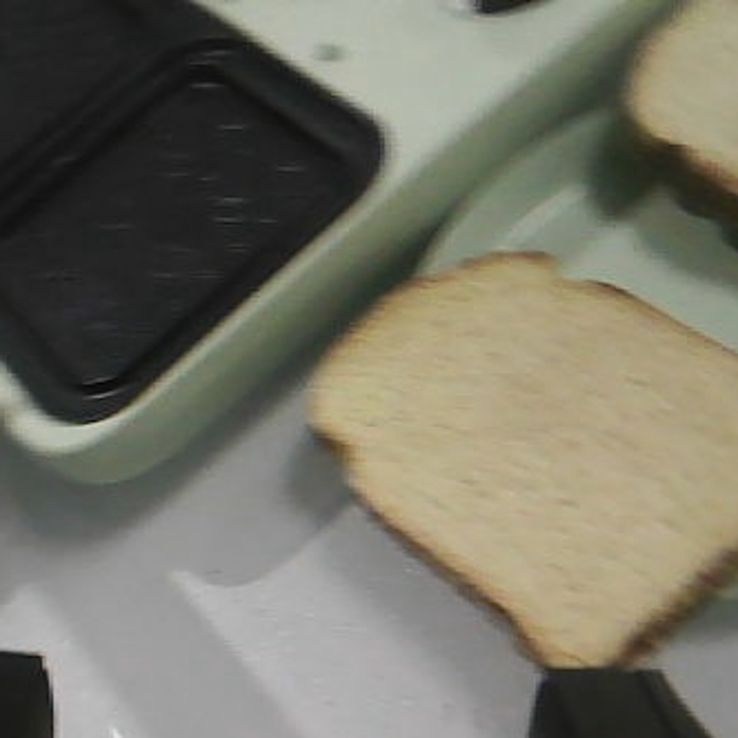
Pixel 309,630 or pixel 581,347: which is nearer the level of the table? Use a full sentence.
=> Of pixel 309,630 and pixel 581,347, pixel 309,630 is lower.
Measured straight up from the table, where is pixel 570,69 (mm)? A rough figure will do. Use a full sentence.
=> Relative to the table, the height of pixel 570,69 is 45 millimetres.
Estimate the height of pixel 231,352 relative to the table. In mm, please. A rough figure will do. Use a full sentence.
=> Relative to the table, the height of pixel 231,352 is 51 millimetres.
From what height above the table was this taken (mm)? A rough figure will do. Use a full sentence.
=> The lens's height over the table is 298 millimetres.
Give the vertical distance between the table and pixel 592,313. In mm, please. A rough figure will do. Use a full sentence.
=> Relative to the table, the height of pixel 592,313 is 22 millimetres.
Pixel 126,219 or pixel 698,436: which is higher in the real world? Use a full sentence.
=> Of pixel 126,219 and pixel 698,436, pixel 126,219 is higher.
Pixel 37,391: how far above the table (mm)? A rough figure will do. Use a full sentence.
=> Measured up from the table, pixel 37,391 is at 60 millimetres.
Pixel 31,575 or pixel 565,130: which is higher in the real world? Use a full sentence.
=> The one that's higher is pixel 565,130.
